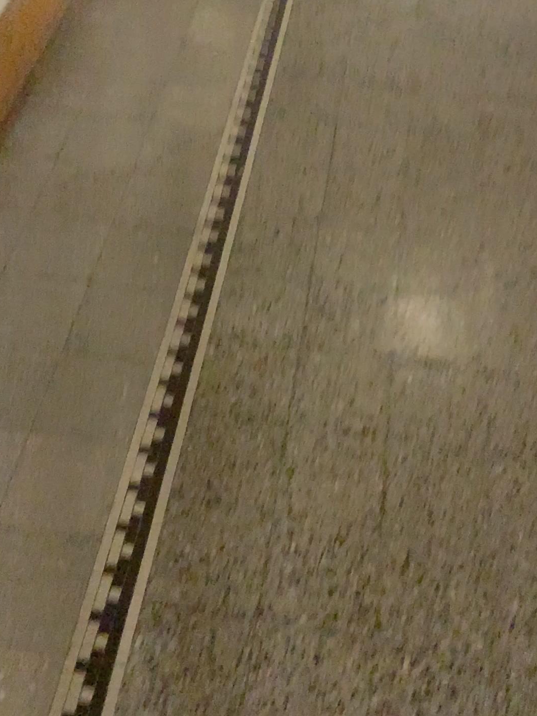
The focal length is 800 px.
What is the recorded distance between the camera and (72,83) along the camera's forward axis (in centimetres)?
230

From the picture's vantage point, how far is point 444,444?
5.25 ft

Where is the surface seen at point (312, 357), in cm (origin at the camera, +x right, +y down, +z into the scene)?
(9, 0, 172)

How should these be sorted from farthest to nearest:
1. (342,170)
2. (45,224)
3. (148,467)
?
(342,170), (45,224), (148,467)

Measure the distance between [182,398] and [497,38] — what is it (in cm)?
164

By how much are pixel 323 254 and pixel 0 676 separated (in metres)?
1.12

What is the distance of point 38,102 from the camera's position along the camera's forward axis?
225 cm

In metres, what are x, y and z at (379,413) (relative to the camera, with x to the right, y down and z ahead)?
(0.23, 0.11, 1.64)

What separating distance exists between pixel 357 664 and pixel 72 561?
0.53 metres

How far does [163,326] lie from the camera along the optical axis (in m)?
1.76

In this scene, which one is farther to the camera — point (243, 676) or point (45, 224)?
point (45, 224)

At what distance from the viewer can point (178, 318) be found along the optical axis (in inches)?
70.0

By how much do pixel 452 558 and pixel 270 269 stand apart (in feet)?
2.56

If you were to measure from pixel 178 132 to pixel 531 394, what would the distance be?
116 cm

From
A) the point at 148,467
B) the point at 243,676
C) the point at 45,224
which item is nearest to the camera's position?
the point at 243,676

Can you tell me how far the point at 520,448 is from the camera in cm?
160

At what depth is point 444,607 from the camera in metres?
1.40

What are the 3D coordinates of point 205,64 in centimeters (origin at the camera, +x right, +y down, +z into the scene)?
(-19, -87, 237)

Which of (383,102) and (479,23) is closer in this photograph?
(383,102)

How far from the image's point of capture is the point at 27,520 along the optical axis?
1.49 m

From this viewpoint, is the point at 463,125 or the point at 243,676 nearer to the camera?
the point at 243,676

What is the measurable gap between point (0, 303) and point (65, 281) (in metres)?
0.15

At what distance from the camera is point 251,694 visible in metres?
1.31
